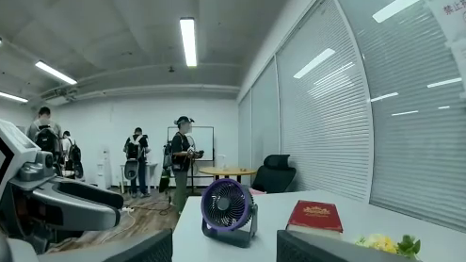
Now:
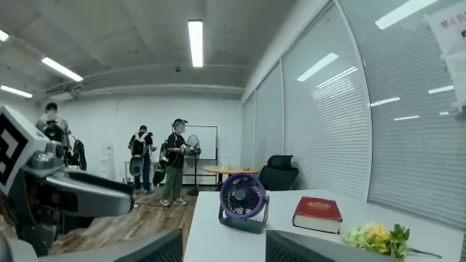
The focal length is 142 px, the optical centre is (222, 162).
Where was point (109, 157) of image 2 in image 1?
[106, 161]
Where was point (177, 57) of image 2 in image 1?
[171, 57]
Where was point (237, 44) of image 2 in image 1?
[232, 43]
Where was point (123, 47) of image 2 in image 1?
[117, 49]
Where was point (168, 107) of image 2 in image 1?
[163, 108]
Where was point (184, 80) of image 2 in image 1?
[179, 80]
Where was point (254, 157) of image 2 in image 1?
[251, 157]
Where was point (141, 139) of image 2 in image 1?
[136, 141]
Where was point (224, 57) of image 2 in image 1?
[219, 56]
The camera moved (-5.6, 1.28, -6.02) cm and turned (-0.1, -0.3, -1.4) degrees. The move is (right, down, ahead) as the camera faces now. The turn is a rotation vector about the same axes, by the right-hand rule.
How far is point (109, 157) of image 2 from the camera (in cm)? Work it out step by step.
In image 1: (106, 161)
Lens distortion: too large to triangulate
Estimated depth ≈ 352.9 cm
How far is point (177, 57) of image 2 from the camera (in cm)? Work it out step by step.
In image 1: (171, 57)
Lens distortion: too large to triangulate
Estimated depth ≈ 337.8 cm
